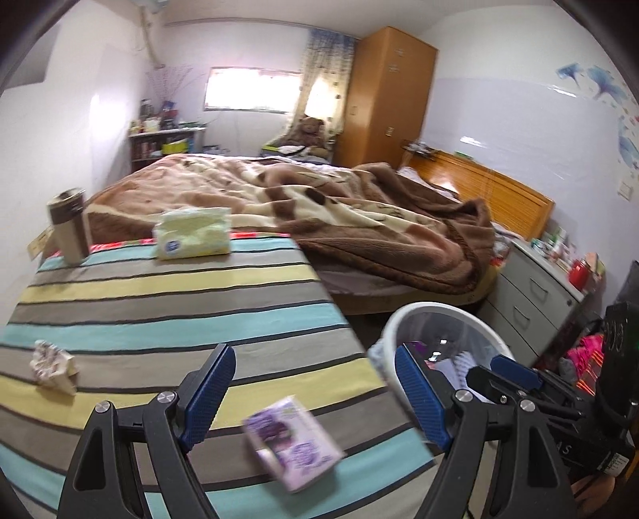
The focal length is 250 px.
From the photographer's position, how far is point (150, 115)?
1.628 m

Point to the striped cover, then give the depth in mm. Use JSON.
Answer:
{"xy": [168, 287], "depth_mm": 310}

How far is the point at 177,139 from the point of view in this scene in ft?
5.878

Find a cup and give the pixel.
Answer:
[70, 225]

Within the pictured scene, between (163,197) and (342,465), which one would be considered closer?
(342,465)

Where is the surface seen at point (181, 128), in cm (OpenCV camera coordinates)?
(-135.1, -151.0, 182.5)

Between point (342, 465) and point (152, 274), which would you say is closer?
point (342, 465)

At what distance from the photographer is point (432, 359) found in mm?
349

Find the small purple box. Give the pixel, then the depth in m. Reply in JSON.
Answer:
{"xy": [293, 446], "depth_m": 0.149}

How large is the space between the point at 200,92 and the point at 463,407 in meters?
2.908

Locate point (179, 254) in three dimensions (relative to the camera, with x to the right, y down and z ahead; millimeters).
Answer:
(-229, -41, 361)

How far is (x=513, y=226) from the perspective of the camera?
1011 millimetres

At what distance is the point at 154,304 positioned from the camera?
27.9cm

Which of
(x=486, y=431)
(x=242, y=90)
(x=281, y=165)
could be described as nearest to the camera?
(x=486, y=431)

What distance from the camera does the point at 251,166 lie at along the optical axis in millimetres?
1146

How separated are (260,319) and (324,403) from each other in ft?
0.431

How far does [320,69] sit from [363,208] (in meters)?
2.132

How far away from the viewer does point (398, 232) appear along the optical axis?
0.826 meters

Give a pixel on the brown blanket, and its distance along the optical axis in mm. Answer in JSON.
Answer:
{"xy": [358, 215], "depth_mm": 784}

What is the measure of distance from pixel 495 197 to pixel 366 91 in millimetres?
1477

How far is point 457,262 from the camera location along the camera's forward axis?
0.736m

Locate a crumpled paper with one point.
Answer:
(54, 365)

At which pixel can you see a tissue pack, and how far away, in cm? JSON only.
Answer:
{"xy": [193, 235], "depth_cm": 37.4}
